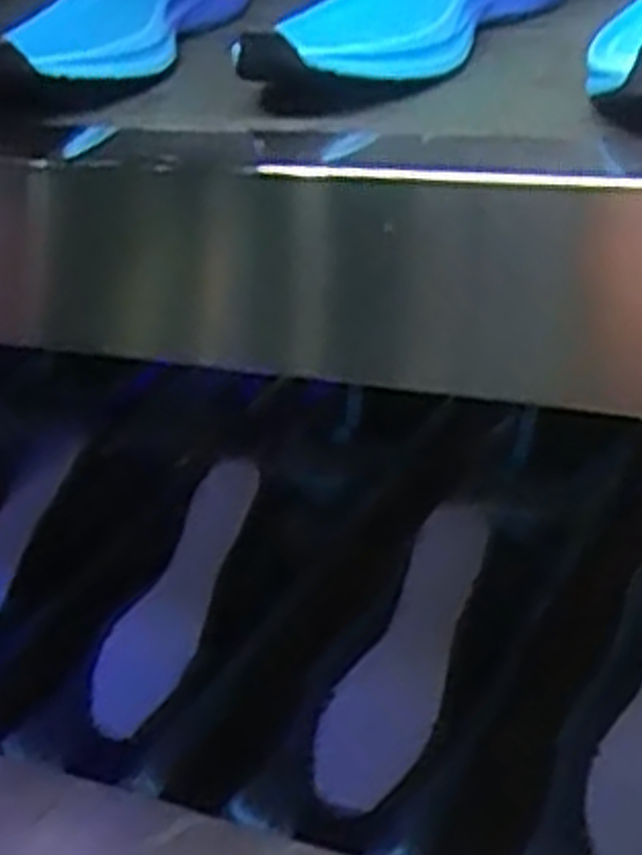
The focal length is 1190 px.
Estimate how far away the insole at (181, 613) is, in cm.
90.9
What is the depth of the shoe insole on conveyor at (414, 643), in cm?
82.5
